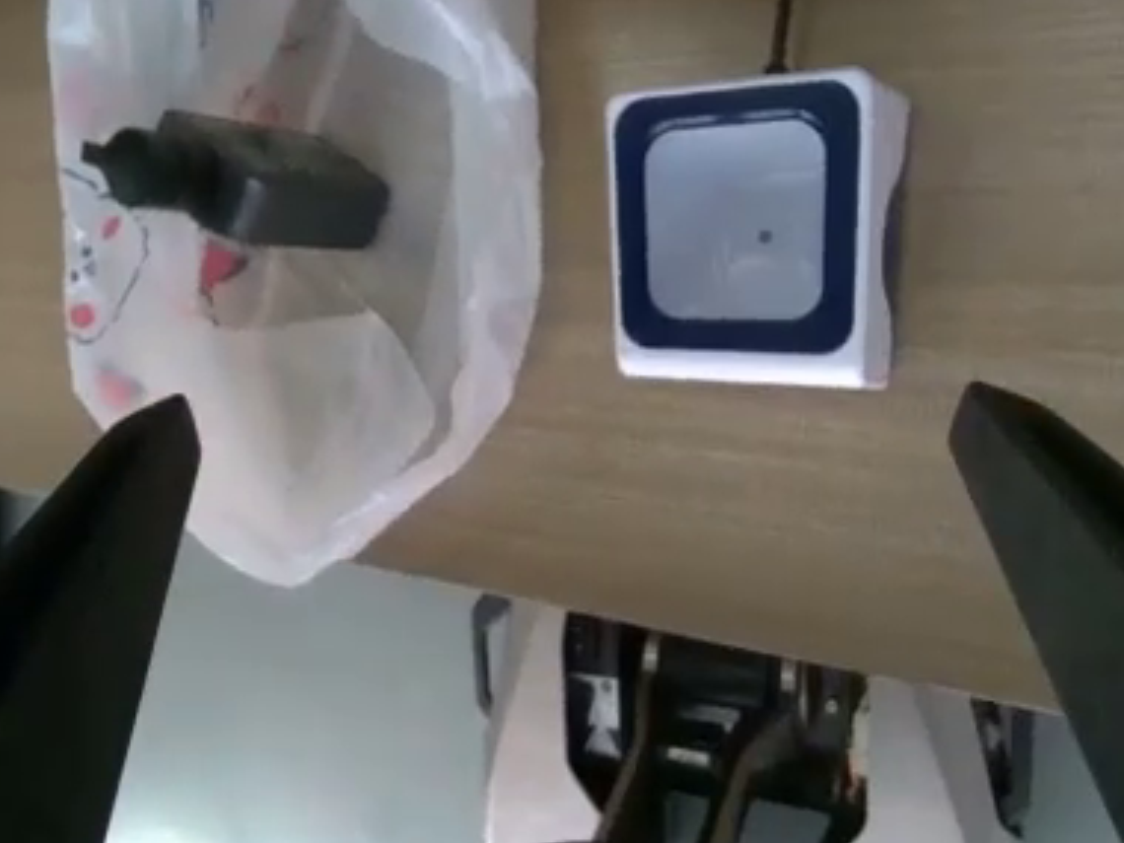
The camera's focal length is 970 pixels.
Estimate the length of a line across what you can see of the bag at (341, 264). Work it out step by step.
Physical size: about 21.2 cm
Opposite edges: (66, 264), (539, 264)
Size in the image = 539 - 66 = 473 px
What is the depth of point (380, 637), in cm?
151.3
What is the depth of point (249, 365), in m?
0.523
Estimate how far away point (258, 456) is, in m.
0.512
